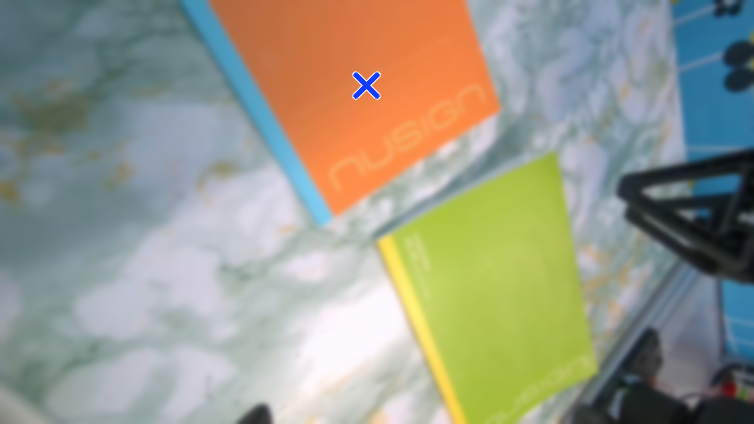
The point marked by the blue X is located 16.9 centimeters from the end effector's fingertips.
